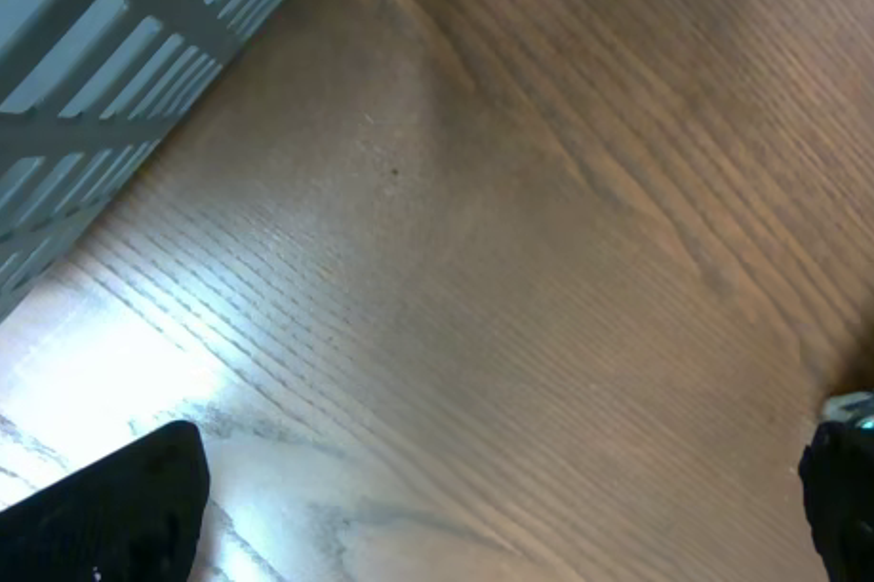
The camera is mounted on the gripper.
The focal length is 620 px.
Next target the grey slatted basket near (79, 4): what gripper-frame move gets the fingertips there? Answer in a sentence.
Travel 3.0 inches to the left, 2.4 inches up and 1.9 inches forward.
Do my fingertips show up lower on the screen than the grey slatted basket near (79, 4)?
Yes.
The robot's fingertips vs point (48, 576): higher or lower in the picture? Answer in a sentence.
The robot's fingertips are higher in the picture.
